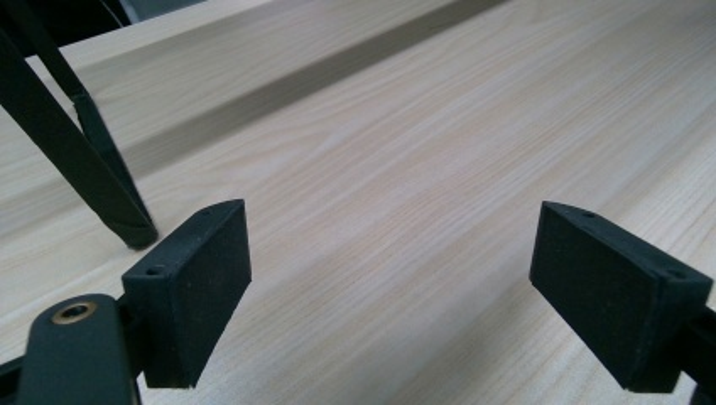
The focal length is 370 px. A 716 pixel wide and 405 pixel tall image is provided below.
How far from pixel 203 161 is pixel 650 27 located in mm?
386

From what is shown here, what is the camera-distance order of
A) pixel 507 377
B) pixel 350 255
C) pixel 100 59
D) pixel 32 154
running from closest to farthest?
1. pixel 507 377
2. pixel 350 255
3. pixel 32 154
4. pixel 100 59

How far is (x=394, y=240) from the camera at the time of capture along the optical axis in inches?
7.22

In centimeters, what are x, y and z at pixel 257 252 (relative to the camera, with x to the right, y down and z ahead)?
(-5.1, 2.5, 18.6)

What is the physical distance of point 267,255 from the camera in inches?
7.24

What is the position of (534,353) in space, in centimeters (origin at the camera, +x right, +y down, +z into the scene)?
(6.8, 5.8, 14.0)

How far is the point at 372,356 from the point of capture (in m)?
0.145

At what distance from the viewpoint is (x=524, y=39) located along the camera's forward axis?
0.322m

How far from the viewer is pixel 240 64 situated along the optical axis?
334mm

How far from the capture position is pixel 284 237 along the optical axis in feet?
0.628

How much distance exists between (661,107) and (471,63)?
13.3cm

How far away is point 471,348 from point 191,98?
277 mm

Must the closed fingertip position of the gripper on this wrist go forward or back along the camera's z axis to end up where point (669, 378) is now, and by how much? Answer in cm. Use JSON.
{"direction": "back", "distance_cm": 4.6}

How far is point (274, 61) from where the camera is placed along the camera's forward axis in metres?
0.334

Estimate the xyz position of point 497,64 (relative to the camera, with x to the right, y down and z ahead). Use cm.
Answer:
(11.2, -11.2, 29.5)

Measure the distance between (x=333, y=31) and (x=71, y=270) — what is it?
306 millimetres

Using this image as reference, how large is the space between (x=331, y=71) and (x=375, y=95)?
2.25 inches

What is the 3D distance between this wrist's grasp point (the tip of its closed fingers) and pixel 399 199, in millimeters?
90

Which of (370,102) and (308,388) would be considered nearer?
(308,388)

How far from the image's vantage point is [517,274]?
165 mm

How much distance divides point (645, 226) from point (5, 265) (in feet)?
1.069

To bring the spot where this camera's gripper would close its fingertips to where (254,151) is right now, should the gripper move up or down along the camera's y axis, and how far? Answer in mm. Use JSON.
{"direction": "up", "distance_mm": 42}

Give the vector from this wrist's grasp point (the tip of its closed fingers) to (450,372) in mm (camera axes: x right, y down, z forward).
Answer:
(25, 57, 25)

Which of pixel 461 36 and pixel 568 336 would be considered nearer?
pixel 568 336

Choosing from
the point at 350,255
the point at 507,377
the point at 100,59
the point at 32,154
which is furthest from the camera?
the point at 100,59

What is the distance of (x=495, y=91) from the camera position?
0.267 m

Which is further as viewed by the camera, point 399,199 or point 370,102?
point 370,102
